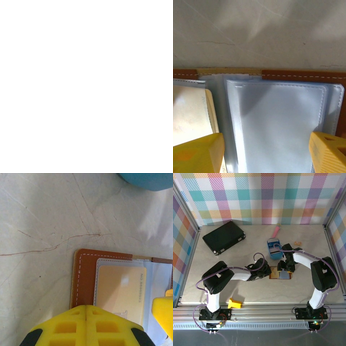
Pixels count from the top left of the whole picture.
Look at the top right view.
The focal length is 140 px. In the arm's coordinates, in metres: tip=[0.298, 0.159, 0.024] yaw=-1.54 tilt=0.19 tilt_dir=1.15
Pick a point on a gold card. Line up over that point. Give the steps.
Gold card: pixel (182, 111)
Going straight down, the gripper lands at: (268, 134)
Error right in the picture ≈ -0.063 m
Error up in the picture ≈ 0.013 m
Picture right, in the arm's axes = (cos(yaw), sin(yaw)) = (cos(-1.54), sin(-1.54)) = (0.031, -1.000)
Picture up, in the arm's axes = (-sin(yaw), cos(yaw)) = (1.000, 0.031)
Move = error right × picture right + error up × picture up = -0.063 × (0.031, -1.000) + 0.013 × (1.000, 0.031) = (0.011, 0.063) m
New position = tip + move = (0.298, 0.159) + (0.011, 0.063) = (0.309, 0.222) m
Distance to move = √(0.011² + 0.063²) = 0.064 m
Lined up to begin with (within 0.02 m)? 0.064 ≥ 0.02, so no
